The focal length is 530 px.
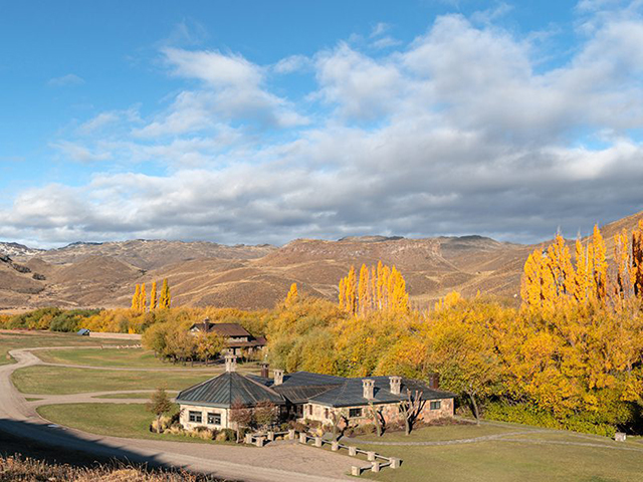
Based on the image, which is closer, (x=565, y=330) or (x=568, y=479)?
(x=568, y=479)

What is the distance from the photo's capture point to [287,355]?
79.1 metres

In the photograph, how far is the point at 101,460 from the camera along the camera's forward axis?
3422 centimetres

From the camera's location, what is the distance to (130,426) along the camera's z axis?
151ft

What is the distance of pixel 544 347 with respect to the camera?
54875mm

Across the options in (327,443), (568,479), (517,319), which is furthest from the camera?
(517,319)

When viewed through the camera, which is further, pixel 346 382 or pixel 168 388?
pixel 168 388

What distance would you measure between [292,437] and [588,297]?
49536 mm

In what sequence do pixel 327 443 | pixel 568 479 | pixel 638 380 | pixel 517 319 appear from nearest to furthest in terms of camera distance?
pixel 568 479 → pixel 327 443 → pixel 638 380 → pixel 517 319

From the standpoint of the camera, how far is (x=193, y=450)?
128 feet

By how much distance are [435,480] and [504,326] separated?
3226 centimetres

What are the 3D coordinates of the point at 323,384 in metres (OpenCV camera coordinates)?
(0.15, 14.52, 53.69)

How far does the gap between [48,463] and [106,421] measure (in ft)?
56.1

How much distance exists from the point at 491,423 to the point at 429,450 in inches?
591

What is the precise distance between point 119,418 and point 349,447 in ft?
75.2

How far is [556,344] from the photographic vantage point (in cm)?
5516

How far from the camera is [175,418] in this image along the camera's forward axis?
157 feet

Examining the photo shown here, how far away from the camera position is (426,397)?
5244 cm

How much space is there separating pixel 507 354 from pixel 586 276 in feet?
84.5

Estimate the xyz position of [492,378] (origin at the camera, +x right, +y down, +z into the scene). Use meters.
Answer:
(18.00, 14.41, 55.62)

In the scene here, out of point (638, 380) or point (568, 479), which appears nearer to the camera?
point (568, 479)

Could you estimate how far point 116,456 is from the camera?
117 ft

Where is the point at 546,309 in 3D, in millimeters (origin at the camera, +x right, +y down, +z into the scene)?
(28851, 8842, 68000)
